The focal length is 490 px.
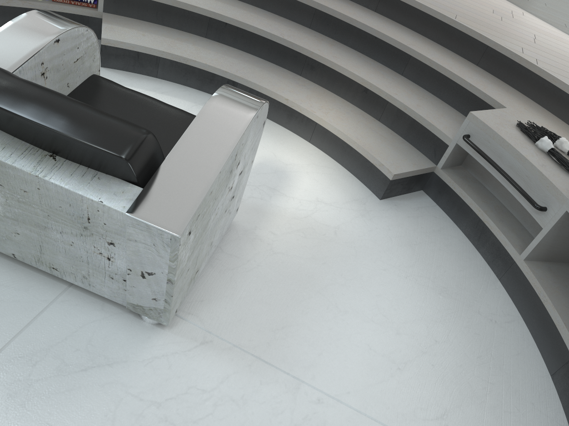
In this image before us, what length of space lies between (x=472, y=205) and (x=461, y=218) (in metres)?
0.10

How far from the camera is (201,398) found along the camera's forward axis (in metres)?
1.47

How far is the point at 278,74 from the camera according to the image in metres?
2.96

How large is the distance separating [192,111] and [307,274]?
1.20 metres

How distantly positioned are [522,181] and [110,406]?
191 centimetres

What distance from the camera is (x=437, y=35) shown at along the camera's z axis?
3.18 meters

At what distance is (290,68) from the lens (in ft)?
9.94

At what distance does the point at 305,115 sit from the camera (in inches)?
108

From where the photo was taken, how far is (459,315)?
6.82ft

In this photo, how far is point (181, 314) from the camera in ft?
5.50

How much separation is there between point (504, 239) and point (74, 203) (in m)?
1.91

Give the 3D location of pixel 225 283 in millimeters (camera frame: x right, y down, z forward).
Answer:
(-219, 317, 1838)

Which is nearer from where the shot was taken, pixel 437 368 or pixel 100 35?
pixel 437 368

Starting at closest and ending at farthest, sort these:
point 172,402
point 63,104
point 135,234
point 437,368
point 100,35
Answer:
point 63,104
point 135,234
point 172,402
point 437,368
point 100,35

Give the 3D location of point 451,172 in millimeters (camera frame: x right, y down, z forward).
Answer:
(901, -141, 2657)

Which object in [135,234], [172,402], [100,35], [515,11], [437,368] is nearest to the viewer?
[135,234]

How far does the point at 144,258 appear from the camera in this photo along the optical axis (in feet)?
4.40

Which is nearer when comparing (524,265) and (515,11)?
(524,265)

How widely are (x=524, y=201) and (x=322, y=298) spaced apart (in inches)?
41.7

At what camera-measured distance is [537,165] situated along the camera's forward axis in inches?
86.4

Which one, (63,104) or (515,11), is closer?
(63,104)

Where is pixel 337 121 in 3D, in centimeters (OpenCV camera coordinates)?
(29, -43, 272)

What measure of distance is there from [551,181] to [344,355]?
119cm
